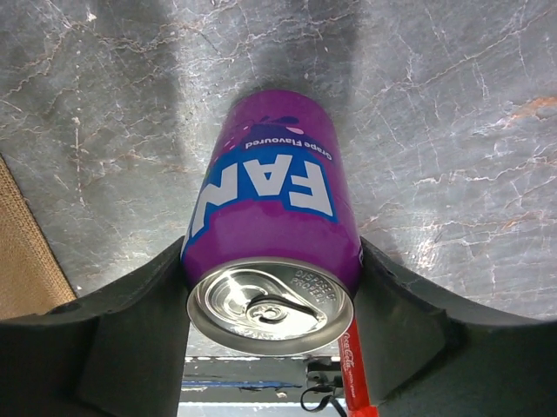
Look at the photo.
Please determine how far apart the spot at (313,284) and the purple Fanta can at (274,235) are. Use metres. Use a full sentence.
The direct distance between the spot at (313,284) and the purple Fanta can at (274,235) works out to 0.019 metres.

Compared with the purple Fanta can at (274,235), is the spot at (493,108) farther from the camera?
yes

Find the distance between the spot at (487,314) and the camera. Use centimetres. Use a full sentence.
The spot at (487,314) sits 6.7 centimetres from the camera.

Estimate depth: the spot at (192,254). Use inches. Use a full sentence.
The distance from the camera to the spot at (192,254) is 4.2 inches.

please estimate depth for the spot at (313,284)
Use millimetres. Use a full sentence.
Along the camera's viewing axis, the spot at (313,284) is 103 millimetres out.

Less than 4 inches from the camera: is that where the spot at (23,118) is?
no

